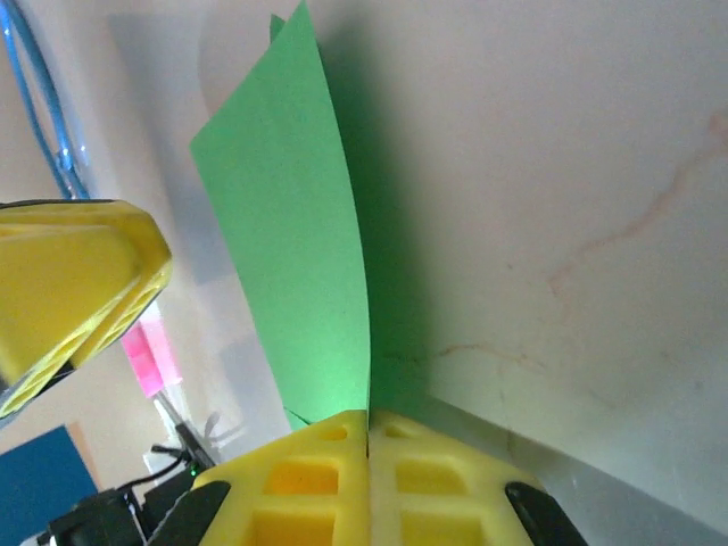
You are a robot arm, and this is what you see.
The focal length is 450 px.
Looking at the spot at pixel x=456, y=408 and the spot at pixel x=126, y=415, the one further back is the spot at pixel x=126, y=415.
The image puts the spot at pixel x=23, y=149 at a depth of 57.1 cm.
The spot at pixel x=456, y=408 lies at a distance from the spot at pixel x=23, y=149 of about 68.6 cm.
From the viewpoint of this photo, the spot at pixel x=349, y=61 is 8.3 cm away.
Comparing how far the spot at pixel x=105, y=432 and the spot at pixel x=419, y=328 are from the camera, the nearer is the spot at pixel x=419, y=328.
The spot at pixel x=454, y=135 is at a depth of 7.0 cm.
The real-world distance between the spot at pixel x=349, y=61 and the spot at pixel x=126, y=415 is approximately 78.1 cm.
